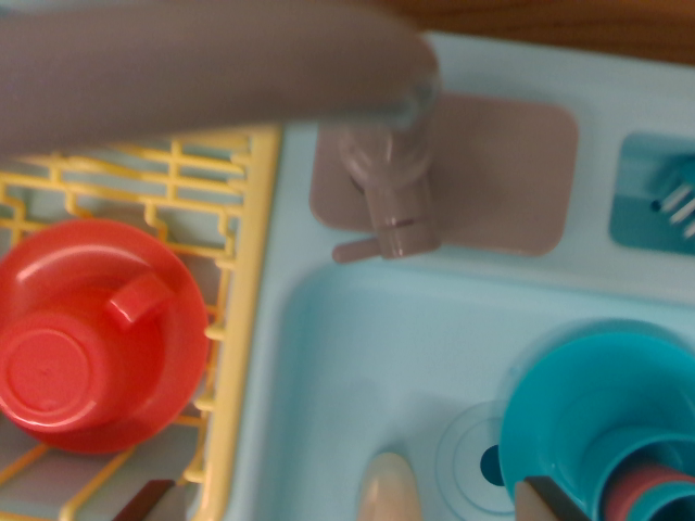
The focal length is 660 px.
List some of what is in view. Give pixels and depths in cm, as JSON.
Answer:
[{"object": "red plate", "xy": [162, 380], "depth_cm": 28.5}, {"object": "toy sink", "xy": [358, 358], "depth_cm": 29.6}, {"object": "tap", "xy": [392, 185], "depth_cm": 17.6}, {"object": "drain", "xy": [483, 461], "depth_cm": 29.7}, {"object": "mauve plate", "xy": [509, 174], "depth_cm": 21.7}, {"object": "yellow rack", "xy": [244, 326], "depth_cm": 23.0}]

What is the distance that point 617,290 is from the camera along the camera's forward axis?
0.23 m

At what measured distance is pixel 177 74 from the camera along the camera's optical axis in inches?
2.94

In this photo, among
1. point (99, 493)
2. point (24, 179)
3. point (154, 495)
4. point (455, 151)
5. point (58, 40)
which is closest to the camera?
point (58, 40)

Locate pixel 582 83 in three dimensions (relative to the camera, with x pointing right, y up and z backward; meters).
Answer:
(0.079, 0.063, -0.229)

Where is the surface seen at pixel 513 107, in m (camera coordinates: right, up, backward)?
(0.052, 0.052, -0.215)

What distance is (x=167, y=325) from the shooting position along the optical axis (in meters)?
0.28

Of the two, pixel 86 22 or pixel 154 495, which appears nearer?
pixel 86 22

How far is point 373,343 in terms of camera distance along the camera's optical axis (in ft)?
0.97

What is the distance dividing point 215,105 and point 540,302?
238 millimetres

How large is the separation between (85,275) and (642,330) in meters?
0.24

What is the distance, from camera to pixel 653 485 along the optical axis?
230 millimetres

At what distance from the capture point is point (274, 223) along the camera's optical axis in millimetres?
232

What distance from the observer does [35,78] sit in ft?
0.23

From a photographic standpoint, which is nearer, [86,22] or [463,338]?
[86,22]

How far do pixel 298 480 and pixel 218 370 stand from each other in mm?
88

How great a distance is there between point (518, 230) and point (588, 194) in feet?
0.10

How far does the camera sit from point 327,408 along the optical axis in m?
0.30
